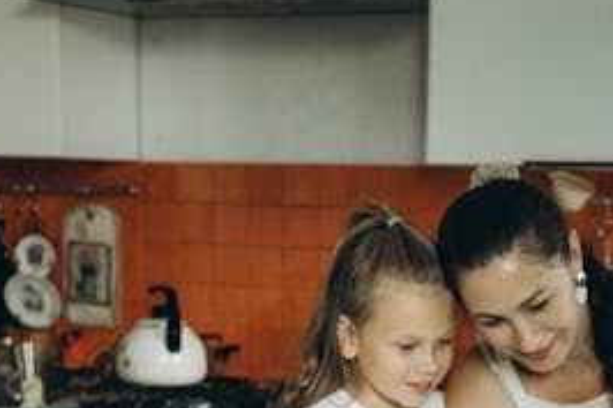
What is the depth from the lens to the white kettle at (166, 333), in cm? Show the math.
Edges: (161, 284), (161, 387)
Real size across the view ≈ 26.2 cm
Apparent size = 387 − 284 = 103 px
Focal length ≈ 1450 px
Distance from the camera = focal length × real size ÷ apparent size = 1450 × 26.2 ÷ 103 = 368.8 cm
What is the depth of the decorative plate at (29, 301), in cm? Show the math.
Edges: (4, 301), (61, 301)
Real size across the view ≈ 16.3 cm
Apparent size = 61 − 4 = 57 px
Distance from the camera = focal length × real size ÷ apparent size = 1450 × 16.3 ÷ 57 = 414.6 cm
